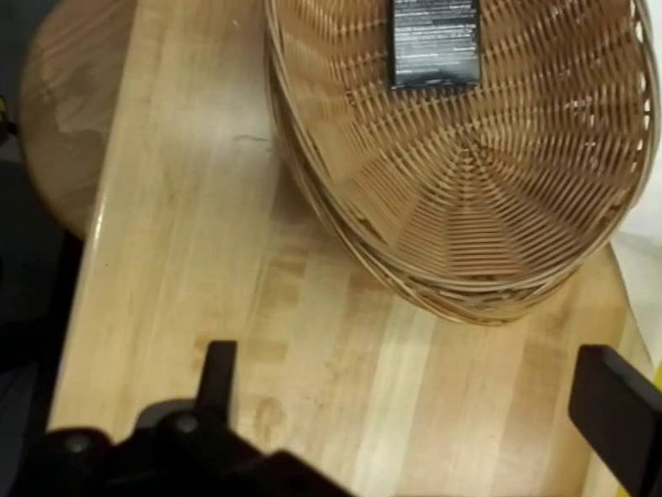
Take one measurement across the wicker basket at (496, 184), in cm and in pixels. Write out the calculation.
True size ~ 16.9 cm
Opposite edges: (287, 162), (651, 162)
Size in pixels = 651 - 287 = 364 px
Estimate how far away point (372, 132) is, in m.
0.328
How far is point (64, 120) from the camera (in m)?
0.679
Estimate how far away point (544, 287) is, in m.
0.285
